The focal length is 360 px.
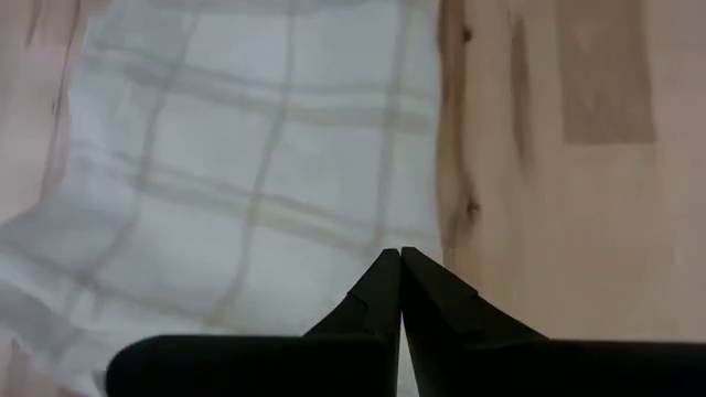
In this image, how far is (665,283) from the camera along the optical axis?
17.3cm

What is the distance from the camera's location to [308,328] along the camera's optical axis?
0.656 ft

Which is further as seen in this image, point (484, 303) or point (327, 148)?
point (327, 148)

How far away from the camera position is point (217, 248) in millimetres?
221

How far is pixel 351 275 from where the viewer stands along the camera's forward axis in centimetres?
19.9

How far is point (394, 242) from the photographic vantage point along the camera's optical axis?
197mm

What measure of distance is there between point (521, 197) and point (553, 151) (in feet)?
0.10

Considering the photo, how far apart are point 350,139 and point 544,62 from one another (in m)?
0.12

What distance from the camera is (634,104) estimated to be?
18.8 cm

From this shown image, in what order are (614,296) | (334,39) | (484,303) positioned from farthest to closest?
(334,39) → (614,296) → (484,303)

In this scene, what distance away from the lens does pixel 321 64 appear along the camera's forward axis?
231 mm

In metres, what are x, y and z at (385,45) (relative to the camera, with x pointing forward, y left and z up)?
(0.225, -0.019, 0.099)

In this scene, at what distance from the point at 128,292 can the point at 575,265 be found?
0.853 ft

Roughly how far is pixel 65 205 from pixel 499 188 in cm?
28.9

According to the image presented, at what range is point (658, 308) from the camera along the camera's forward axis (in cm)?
17.2

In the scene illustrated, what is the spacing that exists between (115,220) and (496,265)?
0.24 m

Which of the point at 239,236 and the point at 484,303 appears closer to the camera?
the point at 484,303

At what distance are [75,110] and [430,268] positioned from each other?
0.29m

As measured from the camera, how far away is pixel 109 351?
21.8 cm

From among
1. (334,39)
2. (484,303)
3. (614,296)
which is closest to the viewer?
(484,303)

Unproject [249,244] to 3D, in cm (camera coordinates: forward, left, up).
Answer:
(21.7, 6.4, -2.5)

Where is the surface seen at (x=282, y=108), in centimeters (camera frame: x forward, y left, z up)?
(22.9, 4.7, 6.0)

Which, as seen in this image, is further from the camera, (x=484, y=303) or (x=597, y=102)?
(x=597, y=102)
